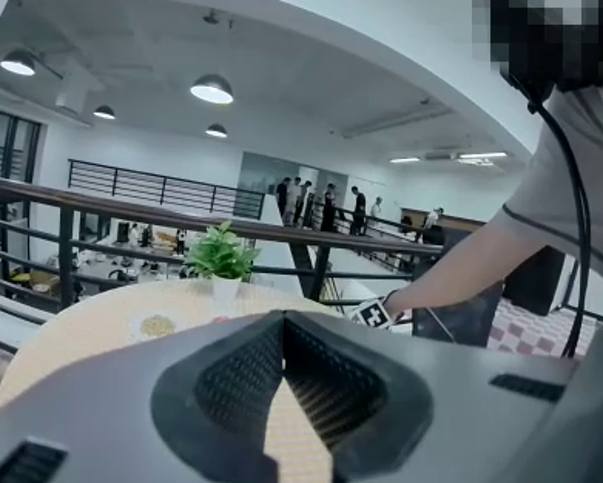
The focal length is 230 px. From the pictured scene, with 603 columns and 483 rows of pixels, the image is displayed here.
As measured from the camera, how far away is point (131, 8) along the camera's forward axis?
1758mm

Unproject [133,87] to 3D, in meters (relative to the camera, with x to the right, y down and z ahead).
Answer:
(-4.401, -3.900, 4.263)

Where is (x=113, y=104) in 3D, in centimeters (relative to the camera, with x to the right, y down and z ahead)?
(-493.7, -342.4, 421.7)

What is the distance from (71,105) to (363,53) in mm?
4900

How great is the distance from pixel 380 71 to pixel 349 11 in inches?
115.19

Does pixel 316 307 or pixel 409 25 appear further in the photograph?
pixel 409 25

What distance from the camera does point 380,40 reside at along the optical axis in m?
1.018

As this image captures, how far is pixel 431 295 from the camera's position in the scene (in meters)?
0.530

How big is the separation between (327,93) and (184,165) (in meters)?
4.245

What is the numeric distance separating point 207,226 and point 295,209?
5456 millimetres

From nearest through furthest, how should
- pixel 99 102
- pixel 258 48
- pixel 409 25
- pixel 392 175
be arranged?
pixel 409 25
pixel 258 48
pixel 99 102
pixel 392 175

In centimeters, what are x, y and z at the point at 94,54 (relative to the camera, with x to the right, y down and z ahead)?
(-437.9, -377.7, 275.3)

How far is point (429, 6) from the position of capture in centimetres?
111.2

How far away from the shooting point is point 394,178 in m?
6.719

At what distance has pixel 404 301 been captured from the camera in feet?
1.840

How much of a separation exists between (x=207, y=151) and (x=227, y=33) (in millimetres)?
3589

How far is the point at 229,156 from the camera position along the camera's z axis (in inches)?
234.70

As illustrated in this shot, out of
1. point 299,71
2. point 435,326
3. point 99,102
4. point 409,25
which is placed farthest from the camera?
point 99,102

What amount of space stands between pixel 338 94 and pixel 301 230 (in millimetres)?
4264

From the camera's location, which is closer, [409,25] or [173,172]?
[409,25]

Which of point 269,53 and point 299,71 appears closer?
point 269,53

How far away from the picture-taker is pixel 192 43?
2.802m

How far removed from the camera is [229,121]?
17.802 feet
